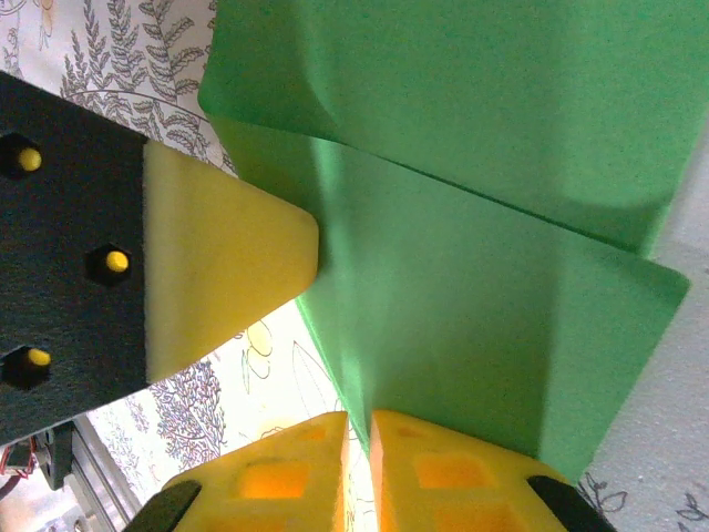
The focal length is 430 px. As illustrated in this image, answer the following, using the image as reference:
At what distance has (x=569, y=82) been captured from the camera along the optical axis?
0.189ft

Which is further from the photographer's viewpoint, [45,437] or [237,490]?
[45,437]

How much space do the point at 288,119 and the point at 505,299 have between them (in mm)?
57

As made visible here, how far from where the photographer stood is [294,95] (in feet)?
0.289

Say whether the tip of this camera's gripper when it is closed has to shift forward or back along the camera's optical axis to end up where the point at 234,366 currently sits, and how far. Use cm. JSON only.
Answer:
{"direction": "forward", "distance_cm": 3.3}

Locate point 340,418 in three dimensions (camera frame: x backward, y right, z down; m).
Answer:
(-0.084, -0.003, 0.030)

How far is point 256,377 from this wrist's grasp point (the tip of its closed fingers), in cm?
4.0

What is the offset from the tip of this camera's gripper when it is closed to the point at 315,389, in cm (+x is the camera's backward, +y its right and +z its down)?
(-1.1, -1.1, -0.6)

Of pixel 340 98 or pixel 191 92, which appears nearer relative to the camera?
pixel 340 98

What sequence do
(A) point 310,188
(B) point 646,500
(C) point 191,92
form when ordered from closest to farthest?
(B) point 646,500 → (A) point 310,188 → (C) point 191,92

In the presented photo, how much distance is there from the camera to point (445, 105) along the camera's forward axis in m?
0.068

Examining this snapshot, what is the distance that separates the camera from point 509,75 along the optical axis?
62 mm

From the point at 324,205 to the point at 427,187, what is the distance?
0.93 inches

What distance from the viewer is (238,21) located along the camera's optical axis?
3.70 inches

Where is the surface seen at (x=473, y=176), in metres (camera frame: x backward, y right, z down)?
(-0.068, 0.018, -0.014)

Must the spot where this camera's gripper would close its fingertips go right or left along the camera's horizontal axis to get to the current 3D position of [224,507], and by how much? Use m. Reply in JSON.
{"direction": "left", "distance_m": 0.019}

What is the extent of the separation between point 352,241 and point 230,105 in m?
0.046

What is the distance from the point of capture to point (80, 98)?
6.22 inches

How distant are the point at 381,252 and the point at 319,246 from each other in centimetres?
1.5

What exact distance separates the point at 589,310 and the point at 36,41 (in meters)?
0.221

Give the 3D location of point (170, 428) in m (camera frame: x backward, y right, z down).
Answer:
(-0.165, -0.072, 0.063)

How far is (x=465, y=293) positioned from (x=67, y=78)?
6.83 inches

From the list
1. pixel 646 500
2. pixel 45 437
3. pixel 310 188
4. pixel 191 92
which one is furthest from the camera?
pixel 45 437

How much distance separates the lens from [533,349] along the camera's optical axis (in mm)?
67

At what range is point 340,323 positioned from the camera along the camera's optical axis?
0.300 feet

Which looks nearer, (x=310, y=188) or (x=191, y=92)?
(x=310, y=188)

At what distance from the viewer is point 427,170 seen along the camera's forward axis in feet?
0.238
